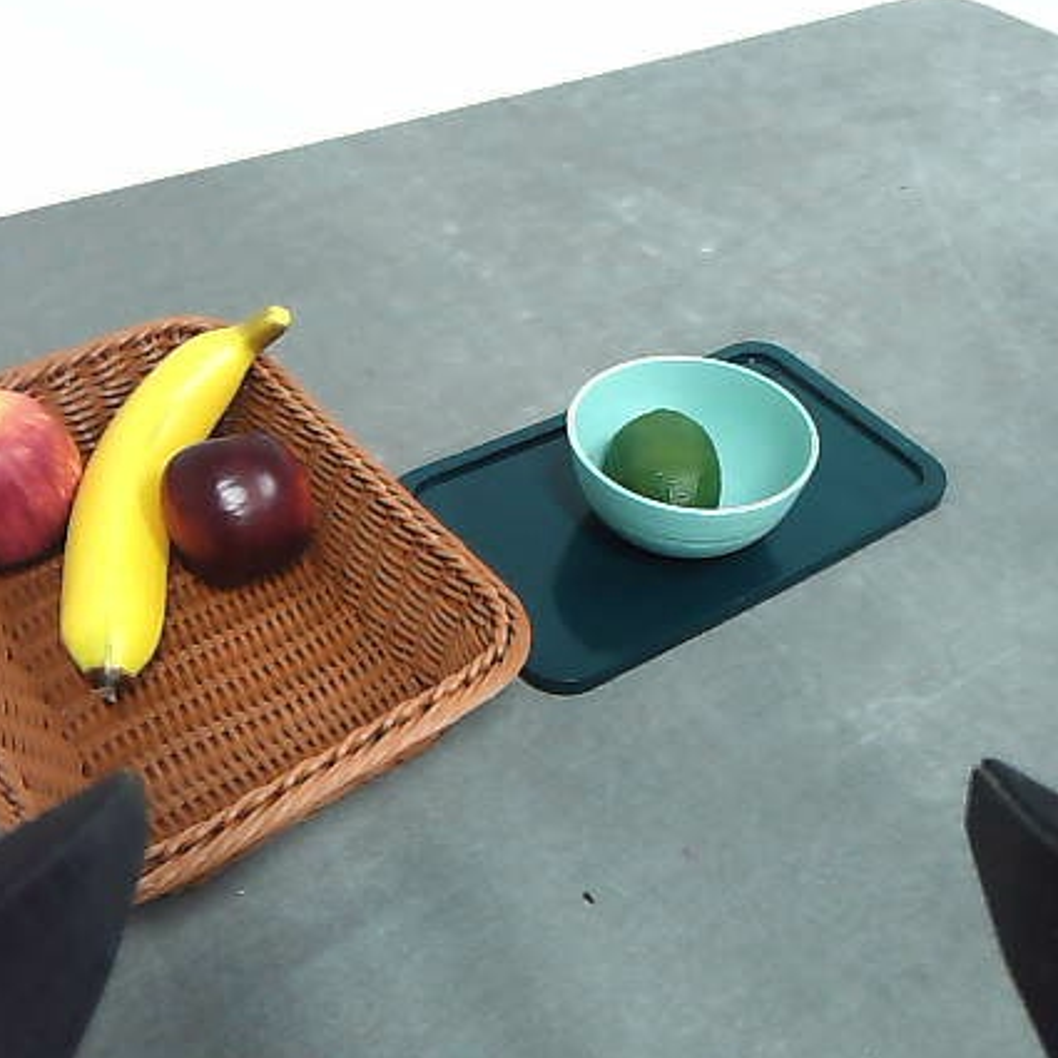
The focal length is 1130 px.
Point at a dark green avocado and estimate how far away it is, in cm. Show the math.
Pixel: (663, 456)
Edge pixels: (611, 442), (717, 469)
Span in the image = sqrt((717 - 611)^2 + (469 - 442)^2) = 109 px
Physical span ≈ 5.4 cm
Depth = focal length * physical span / span in the image = 1130 * 5.4 / 109 = 56.0 cm
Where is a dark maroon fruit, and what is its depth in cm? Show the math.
Pixel: (237, 501)
Edge pixels: (166, 524), (310, 493)
Span in the image = sqrt((310 - 166)^2 + (524 - 493)^2) = 147 px
Physical span ≈ 6.2 cm
Depth = focal length * physical span / span in the image = 1130 * 6.2 / 147 = 47.7 cm
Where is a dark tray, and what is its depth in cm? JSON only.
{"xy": [842, 491], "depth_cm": 59.4}
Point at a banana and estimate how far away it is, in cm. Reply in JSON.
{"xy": [148, 501], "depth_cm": 49.8}
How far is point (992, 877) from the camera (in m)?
0.11
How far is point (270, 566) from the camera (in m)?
0.50
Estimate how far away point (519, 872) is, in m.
0.43
